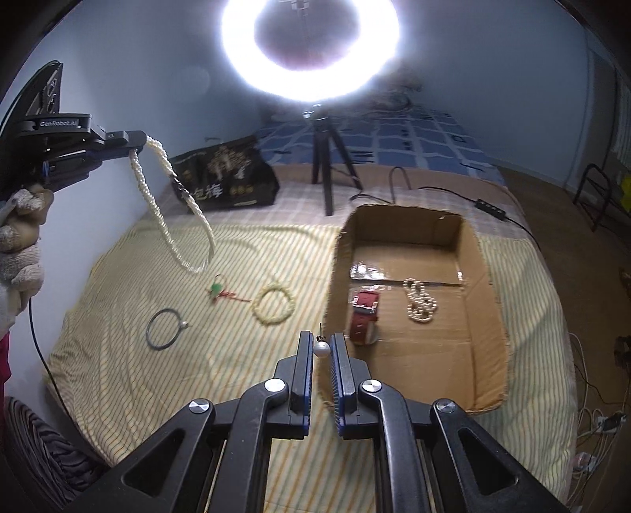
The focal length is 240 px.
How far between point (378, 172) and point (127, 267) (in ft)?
1.997

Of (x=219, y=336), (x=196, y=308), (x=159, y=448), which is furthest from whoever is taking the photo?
(x=196, y=308)

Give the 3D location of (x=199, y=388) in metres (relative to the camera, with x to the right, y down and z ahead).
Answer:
(-0.142, 0.137, 0.245)

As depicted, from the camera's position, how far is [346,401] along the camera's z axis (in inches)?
2.67

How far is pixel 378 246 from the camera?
1.147 feet

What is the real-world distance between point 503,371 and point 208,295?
38.2 centimetres

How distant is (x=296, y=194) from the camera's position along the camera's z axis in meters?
0.495

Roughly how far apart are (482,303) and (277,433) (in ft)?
0.857

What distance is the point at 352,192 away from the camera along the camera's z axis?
480 mm

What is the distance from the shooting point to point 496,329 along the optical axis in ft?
0.627

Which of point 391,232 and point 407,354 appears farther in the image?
point 391,232

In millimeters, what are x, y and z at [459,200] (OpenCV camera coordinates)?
(292, -152, 424)

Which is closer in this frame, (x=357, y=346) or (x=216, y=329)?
(x=357, y=346)

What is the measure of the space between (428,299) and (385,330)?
0.227 ft

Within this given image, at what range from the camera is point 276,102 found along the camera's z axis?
958mm

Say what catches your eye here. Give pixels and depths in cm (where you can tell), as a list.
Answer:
- dangling pearl necklace [173,220]
- pearl earring [320,349]: 11.4 cm

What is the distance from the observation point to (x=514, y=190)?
1.038 m

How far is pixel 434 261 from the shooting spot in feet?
1.046
